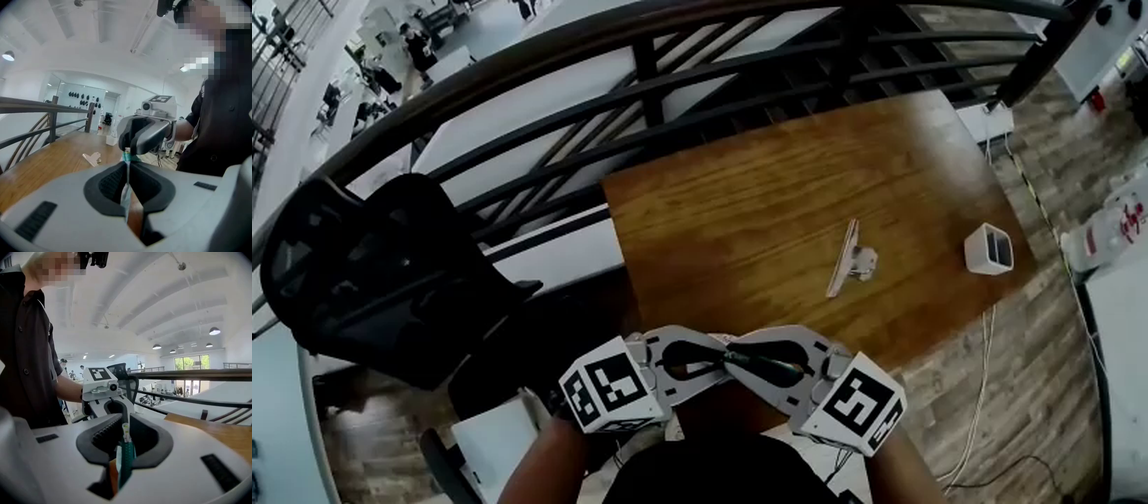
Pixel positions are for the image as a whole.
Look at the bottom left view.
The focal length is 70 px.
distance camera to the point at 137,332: 4.736 meters
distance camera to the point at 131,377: 0.723 meters
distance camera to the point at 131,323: 3.690 meters
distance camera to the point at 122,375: 0.744 meters
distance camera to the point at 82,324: 3.031 meters
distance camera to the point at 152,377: 0.686 meters
